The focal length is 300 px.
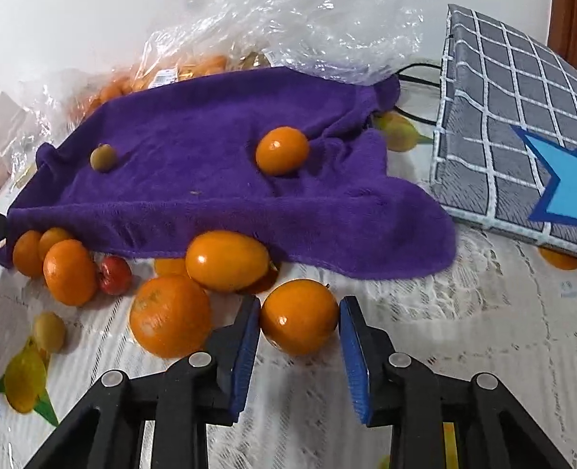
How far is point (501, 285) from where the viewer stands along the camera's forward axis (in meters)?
0.127

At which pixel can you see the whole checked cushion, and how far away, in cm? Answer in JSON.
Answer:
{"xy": [548, 152], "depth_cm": 16.0}

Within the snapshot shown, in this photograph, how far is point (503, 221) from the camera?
134 mm

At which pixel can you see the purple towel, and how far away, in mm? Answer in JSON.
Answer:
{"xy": [208, 171], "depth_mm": 218}

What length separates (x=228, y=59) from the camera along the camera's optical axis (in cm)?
34.4

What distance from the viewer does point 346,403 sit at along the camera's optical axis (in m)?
0.109

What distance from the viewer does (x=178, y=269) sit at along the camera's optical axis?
0.167m

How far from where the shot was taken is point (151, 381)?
0.071 meters

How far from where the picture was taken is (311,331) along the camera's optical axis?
0.109 meters

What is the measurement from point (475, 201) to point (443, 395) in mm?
119

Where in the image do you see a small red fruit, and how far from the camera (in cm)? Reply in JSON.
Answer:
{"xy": [115, 275], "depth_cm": 15.2}

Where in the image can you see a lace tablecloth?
(510, 334)

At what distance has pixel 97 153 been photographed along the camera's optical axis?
0.772 feet

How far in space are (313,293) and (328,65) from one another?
0.227 metres

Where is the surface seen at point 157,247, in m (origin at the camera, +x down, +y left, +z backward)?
(0.008, 0.081, -0.170)

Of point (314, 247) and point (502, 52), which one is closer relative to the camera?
point (314, 247)

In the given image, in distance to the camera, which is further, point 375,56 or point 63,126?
point 63,126

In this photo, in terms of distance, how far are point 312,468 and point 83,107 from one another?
0.515 m

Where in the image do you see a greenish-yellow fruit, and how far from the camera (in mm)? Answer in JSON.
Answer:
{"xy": [104, 158], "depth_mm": 238}

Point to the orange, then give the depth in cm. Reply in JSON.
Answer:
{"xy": [299, 317], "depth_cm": 10.9}

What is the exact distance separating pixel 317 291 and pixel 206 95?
27.3 centimetres

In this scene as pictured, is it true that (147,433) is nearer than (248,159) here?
Yes

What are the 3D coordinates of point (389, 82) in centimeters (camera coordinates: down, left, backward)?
(-13.7, -9.0, -23.0)
